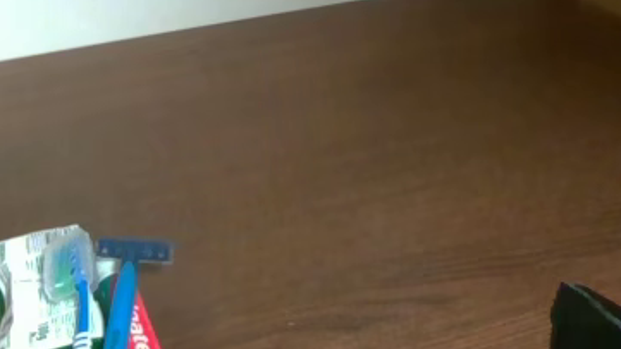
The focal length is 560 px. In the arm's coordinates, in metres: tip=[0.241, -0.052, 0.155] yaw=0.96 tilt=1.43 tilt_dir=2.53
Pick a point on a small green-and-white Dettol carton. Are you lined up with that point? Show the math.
Small green-and-white Dettol carton: at (30, 322)
Spot straight below the gripper: below the image
Error right in the image ≈ -0.115 m
Error up in the image ≈ 0.111 m
Image right, in the arm's axes = (cos(yaw), sin(yaw)) = (cos(0.96), sin(0.96)) = (0.574, 0.819)
Image up, in the arm's axes = (-sin(yaw), cos(yaw)) = (-0.819, 0.574)
Move = error right × image right + error up × image up = -0.115 × (0.574, 0.819) + 0.111 × (-0.819, 0.574) = (-0.157, -0.030) m
Goal = tip + move = (0.241, -0.052) + (-0.157, -0.030) = (0.084, -0.082) m
Distance to move = √((-0.157)² + (-0.030)²) = 0.160 m
Lined up (within 0.02 m)? 0.160 ≥ 0.02, so no
